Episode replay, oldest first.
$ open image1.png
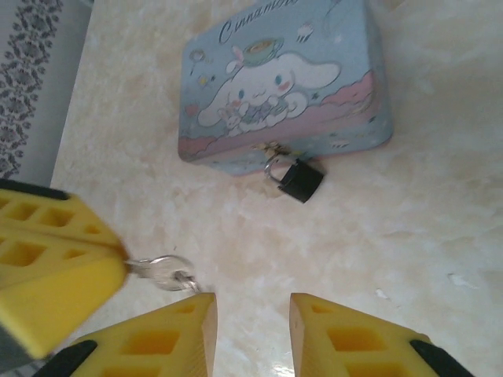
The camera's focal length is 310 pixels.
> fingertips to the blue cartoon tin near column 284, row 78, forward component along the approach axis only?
17.7 cm more.
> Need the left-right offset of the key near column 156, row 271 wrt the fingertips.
For the key near column 156, row 271: 3.5 cm to the left.
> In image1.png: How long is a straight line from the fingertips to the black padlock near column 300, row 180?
The gap is 18.4 cm.
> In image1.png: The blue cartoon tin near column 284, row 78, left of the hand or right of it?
From what I can see, right.
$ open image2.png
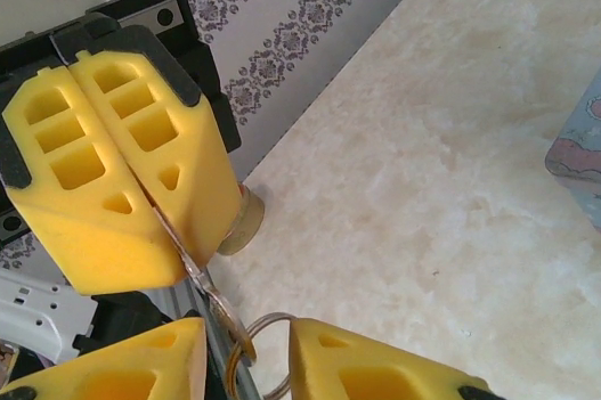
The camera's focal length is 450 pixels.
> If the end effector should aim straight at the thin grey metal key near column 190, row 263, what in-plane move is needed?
Move the gripper 1.2 cm to the left and 1.3 cm up.
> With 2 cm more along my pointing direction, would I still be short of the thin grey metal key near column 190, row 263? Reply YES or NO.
NO
